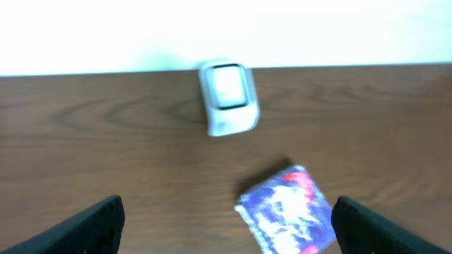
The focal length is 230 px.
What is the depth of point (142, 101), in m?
0.46
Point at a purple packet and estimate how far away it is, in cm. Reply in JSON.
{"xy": [283, 208], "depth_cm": 35.3}
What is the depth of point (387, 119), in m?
0.55
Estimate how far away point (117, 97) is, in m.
0.45
